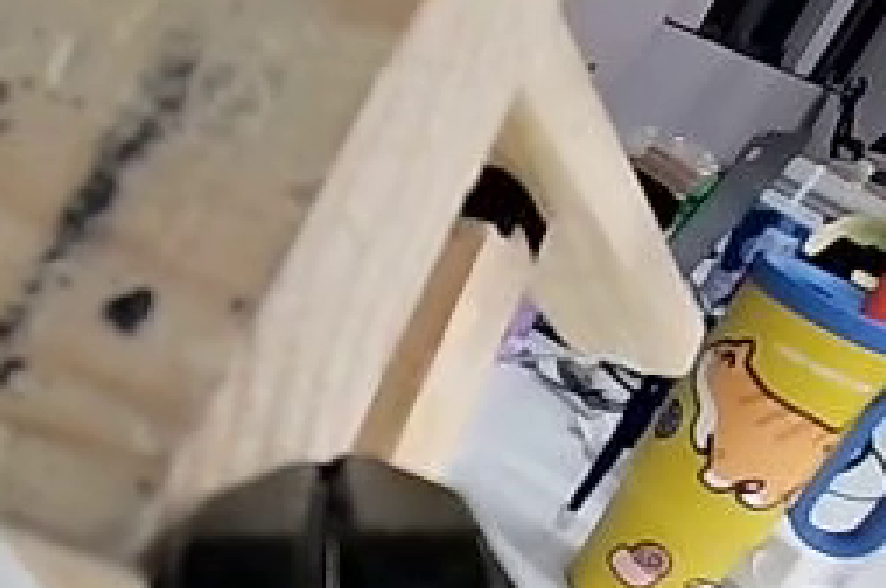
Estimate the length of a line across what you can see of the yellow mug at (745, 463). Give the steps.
Actual size ~ 13.0 cm
Edges: (663, 409), (873, 549)
Size in the image = sqrt((873 - 663)**2 + (549 - 409)**2) = 252 px
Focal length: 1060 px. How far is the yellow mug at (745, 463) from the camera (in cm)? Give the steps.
Distance from the camera = focal length * actual size / size in the image = 1060 * 13.0 / 252 = 54.7 cm
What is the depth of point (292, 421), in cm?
9.5
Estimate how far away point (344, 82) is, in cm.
9.5
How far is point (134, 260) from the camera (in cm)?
9.2
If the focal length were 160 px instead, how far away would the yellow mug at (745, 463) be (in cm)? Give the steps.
Distance from the camera = focal length * actual size / size in the image = 160 * 13.0 / 252 = 8.3 cm
